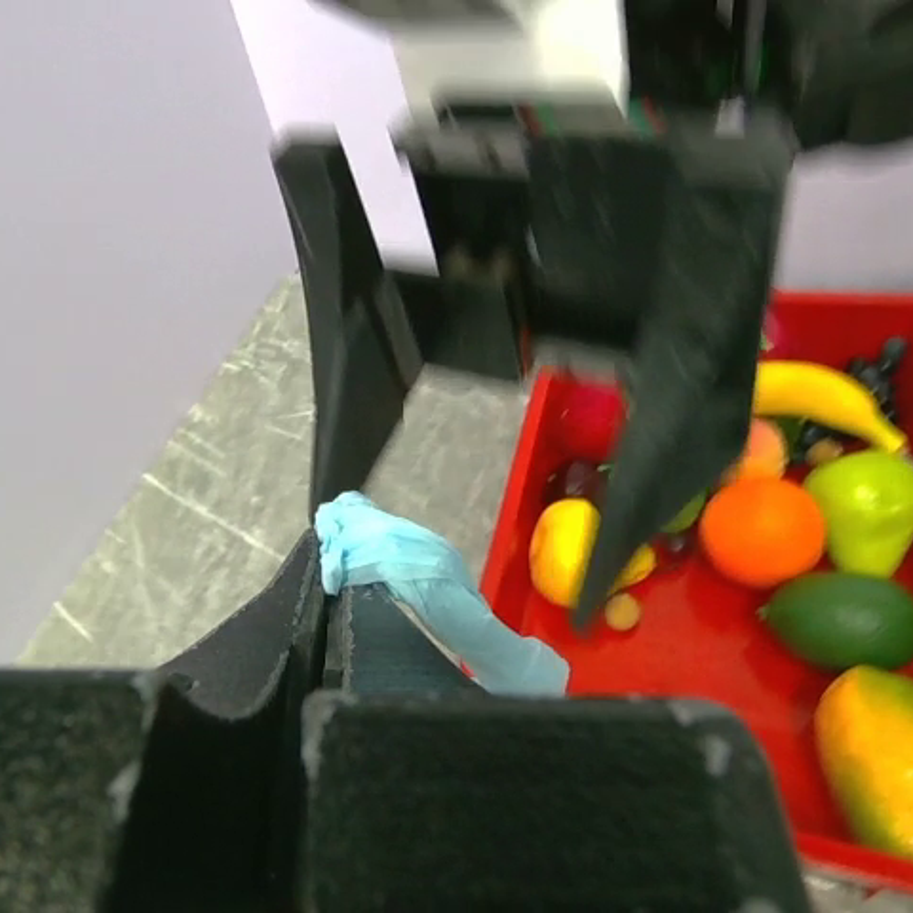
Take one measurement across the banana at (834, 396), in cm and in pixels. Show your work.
Real size ≈ 3.9 cm
Opposite edges: (827, 425), (841, 373)
Apparent size = √((841 - 827)² + (425 - 373)²) = 54 px
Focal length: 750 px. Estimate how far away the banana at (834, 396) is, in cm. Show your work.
Depth = focal length × real size / apparent size = 750 × 3.9 / 54 = 54.2 cm
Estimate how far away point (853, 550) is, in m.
0.50
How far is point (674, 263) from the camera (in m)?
0.17
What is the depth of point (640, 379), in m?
0.18
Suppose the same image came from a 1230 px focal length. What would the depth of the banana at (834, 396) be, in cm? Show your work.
Depth = focal length × real size / apparent size = 1230 × 3.9 / 54 = 88.8 cm
